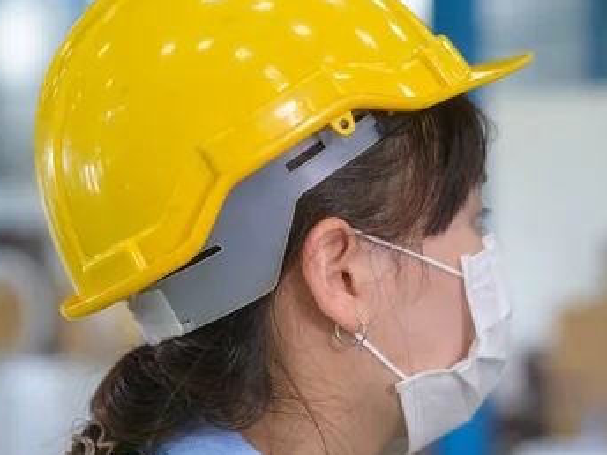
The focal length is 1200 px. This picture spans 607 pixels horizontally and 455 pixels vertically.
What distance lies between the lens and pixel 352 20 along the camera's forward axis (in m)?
1.12

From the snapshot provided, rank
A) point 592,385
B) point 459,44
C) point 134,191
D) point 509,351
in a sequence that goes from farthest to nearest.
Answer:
point 592,385
point 459,44
point 509,351
point 134,191

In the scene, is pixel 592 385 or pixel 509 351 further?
pixel 592 385

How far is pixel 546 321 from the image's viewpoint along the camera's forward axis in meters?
9.64

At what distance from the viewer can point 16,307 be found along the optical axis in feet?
15.7

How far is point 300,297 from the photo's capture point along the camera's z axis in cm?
110

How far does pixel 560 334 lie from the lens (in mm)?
8403

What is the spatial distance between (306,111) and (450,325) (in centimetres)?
28

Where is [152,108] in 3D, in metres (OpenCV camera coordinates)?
(-0.13, -0.10, 1.04)

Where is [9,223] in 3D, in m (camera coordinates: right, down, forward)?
(-2.89, -0.04, 11.76)

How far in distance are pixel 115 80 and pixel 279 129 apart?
0.51ft

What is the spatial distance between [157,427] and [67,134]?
0.91 ft

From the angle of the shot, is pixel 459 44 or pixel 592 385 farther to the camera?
pixel 592 385

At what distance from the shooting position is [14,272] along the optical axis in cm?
495

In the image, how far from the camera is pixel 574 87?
14.0 meters

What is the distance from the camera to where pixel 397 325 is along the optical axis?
114 cm

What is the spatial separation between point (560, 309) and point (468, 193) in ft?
25.1

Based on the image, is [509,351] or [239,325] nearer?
[239,325]

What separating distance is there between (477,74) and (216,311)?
0.36 meters

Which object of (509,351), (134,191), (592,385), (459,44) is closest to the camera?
(134,191)

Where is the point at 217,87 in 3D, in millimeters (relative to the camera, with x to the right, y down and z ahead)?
(-74, -122, 1044)

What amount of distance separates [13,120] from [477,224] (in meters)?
16.6

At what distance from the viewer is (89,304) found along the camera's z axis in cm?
112
